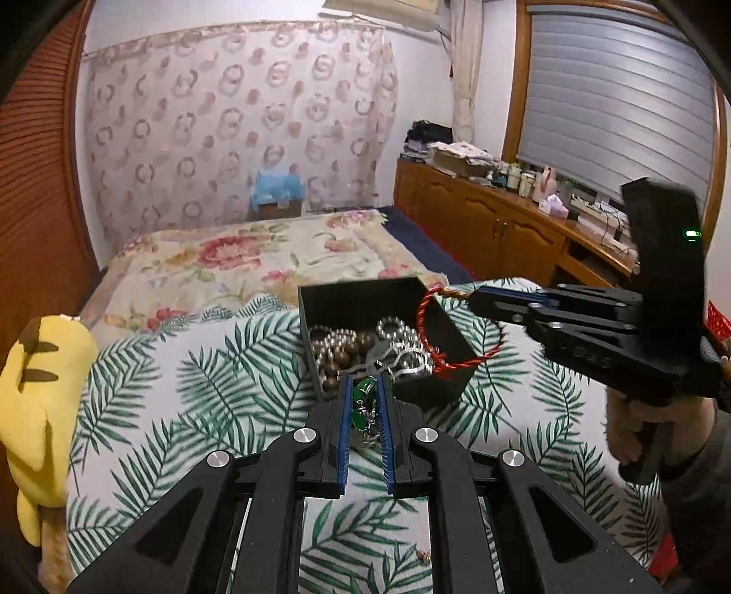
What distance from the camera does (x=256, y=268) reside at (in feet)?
3.064

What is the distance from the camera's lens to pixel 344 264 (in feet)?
3.290

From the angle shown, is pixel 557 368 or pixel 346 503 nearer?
pixel 346 503

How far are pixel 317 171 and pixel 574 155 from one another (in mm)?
1791

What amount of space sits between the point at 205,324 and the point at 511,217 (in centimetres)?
149.6

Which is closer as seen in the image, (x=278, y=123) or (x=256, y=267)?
(x=256, y=267)

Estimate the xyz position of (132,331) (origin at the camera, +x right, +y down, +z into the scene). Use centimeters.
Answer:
(-64.5, 5.7, 58.0)

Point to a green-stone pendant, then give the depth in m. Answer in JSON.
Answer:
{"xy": [363, 405], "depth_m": 0.123}

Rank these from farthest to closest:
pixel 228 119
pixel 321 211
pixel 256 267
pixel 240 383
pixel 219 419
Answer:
pixel 321 211, pixel 228 119, pixel 256 267, pixel 240 383, pixel 219 419

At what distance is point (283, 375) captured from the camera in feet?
0.819

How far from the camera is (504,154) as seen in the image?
160.0cm

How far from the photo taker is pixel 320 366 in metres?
0.239

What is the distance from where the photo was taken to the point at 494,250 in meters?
1.453

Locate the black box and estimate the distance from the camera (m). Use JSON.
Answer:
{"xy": [430, 389], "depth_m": 0.209}

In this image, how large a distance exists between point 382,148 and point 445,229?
2.787ft

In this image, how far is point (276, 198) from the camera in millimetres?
1758

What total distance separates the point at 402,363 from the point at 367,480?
0.105m

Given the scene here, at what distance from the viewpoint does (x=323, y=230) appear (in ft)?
4.077

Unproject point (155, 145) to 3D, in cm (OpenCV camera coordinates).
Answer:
(-139.1, -110.0, 122.1)
